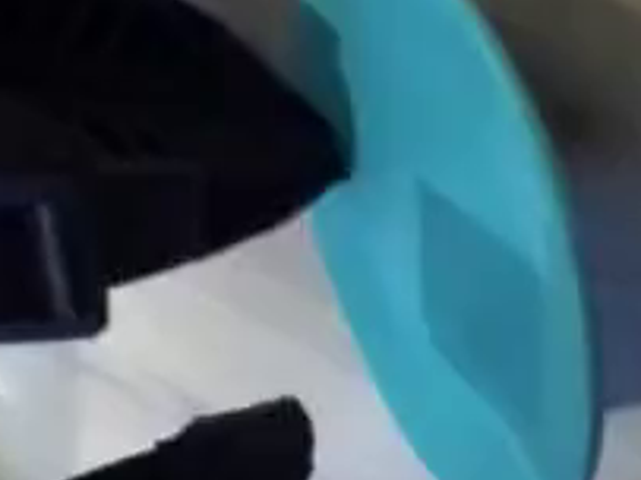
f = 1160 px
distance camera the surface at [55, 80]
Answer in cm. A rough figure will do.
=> Roughly 23 cm.
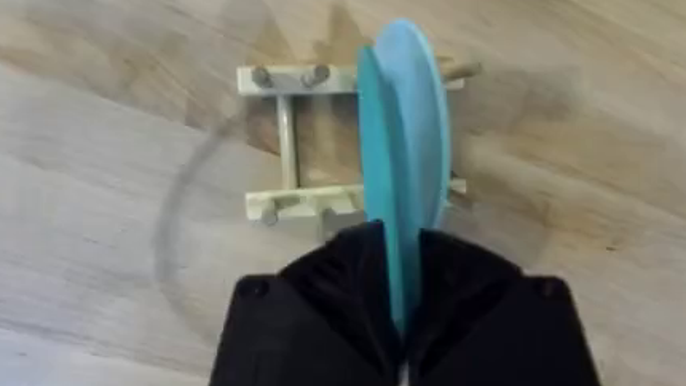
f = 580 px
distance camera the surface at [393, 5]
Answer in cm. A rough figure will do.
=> Roughly 34 cm.
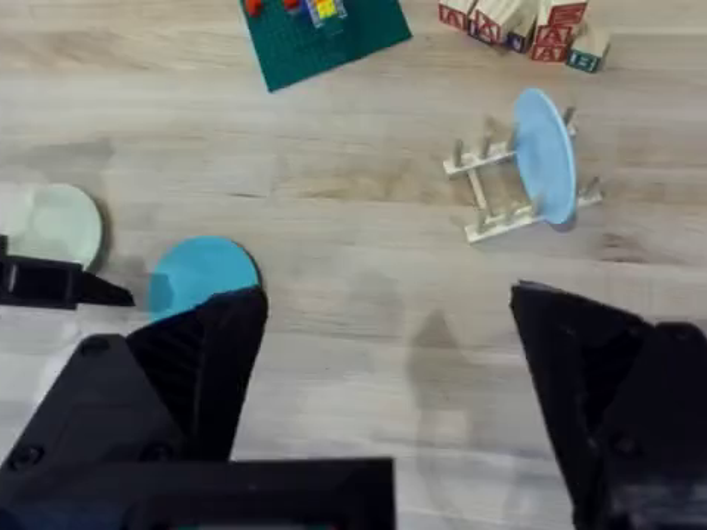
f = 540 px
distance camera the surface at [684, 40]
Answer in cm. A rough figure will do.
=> Roughly 50 cm.
